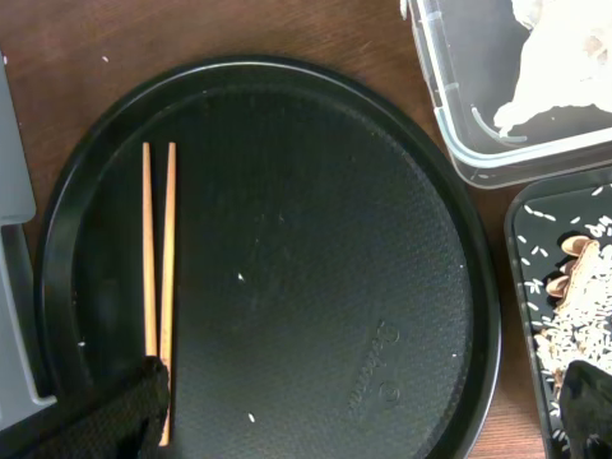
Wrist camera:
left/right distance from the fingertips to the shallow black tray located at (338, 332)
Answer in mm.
left by 18 millimetres
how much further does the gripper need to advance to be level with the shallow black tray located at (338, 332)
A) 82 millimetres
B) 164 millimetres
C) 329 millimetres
B
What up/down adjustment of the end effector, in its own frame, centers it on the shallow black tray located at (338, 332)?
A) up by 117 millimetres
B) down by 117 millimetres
B
